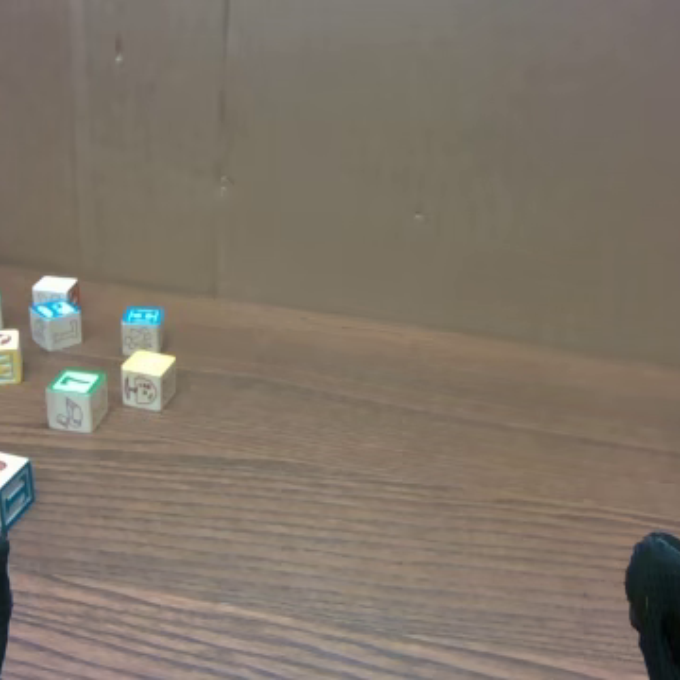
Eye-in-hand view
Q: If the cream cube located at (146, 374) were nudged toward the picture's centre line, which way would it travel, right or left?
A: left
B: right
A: B
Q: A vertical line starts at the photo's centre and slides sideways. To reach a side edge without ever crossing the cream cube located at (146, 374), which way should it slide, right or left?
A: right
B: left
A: A
